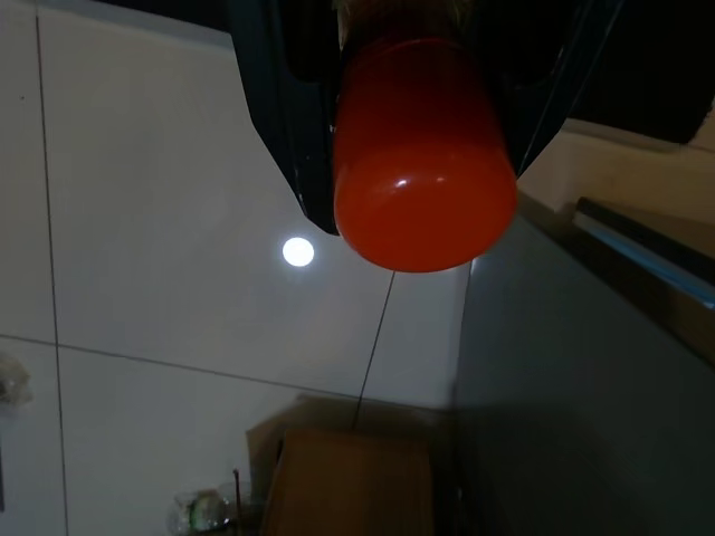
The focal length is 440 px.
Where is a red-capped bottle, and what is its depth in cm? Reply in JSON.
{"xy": [423, 152], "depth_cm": 5.9}
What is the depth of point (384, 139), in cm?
6.1
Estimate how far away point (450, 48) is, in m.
0.068
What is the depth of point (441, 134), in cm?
6.0
